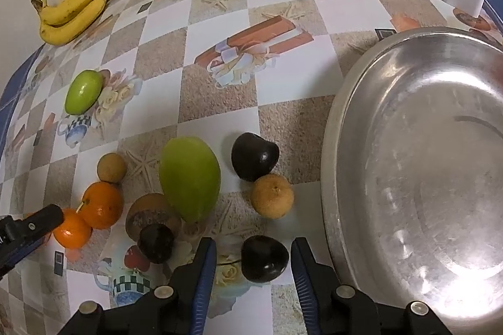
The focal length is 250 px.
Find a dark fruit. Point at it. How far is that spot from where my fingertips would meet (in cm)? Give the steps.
Where the fingertips would meet: pixel (253, 249), depth ~ 12.9 cm
Dark fruit: pixel (264, 260), depth ~ 13.1 cm
Forward = object depth - fingertip depth = 13.1 - 12.9 = 0.2 cm
Right of the fingertips ~ 0.6 cm
Down from the fingertips ~ 0.7 cm
Total distance = sqrt(forward**2 + right**2 + down**2) = sqrt(0.2**2 + 0.6**2 + 0.7**2) = 0.9 cm
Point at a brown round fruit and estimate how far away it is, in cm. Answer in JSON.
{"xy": [272, 195], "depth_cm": 13.8}
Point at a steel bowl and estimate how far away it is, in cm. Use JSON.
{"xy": [458, 165], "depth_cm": 12.8}
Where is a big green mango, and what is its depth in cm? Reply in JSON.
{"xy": [190, 179], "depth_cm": 14.0}
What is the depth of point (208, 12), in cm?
22.8
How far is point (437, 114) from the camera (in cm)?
14.0
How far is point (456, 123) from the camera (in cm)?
13.4
